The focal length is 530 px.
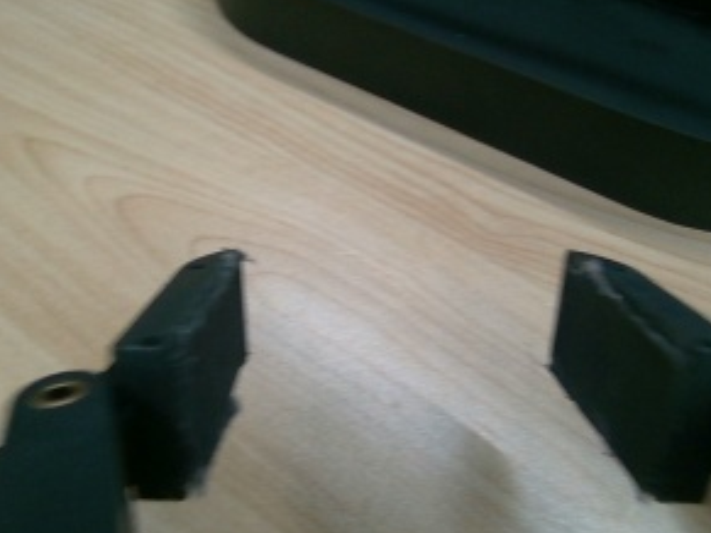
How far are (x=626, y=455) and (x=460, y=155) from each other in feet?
0.405

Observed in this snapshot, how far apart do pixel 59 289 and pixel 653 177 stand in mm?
171

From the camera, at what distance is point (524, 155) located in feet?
0.589

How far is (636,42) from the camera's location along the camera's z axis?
9.11 inches

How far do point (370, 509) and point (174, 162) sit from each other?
122 millimetres

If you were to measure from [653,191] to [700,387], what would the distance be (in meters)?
0.114

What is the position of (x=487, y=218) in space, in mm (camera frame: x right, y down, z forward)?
(41, -15, 163)

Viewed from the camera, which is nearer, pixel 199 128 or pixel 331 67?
pixel 199 128

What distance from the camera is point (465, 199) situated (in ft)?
0.553

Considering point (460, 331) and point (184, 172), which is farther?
point (184, 172)

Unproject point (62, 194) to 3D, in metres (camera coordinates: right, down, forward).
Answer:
(-0.089, -0.022, 0.161)

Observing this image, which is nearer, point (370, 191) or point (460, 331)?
point (460, 331)

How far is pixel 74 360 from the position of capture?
0.126 meters

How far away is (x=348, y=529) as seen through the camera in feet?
0.347

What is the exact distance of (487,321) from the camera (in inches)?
5.50

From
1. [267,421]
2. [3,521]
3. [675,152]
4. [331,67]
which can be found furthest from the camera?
[331,67]

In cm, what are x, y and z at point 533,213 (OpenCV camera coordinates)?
(5.6, -1.6, 16.6)

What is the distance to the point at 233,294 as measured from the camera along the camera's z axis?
0.089 meters

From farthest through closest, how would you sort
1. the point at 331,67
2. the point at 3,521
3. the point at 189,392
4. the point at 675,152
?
the point at 331,67
the point at 675,152
the point at 189,392
the point at 3,521

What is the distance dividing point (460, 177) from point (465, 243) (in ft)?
0.095

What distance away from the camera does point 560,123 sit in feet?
0.542

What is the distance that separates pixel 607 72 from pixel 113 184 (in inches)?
7.58

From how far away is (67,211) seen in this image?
0.156m
